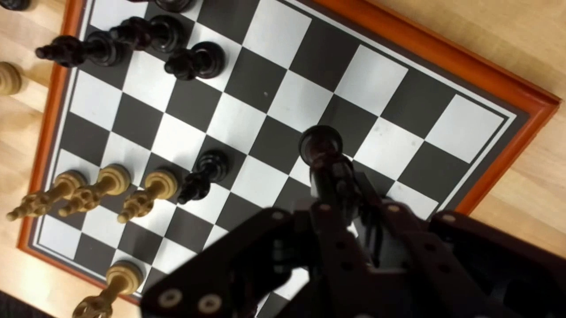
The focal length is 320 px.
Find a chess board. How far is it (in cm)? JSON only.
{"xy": [437, 124], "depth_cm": 24.5}
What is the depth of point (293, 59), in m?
0.245
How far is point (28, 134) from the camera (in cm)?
31.6
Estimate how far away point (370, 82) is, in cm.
24.2
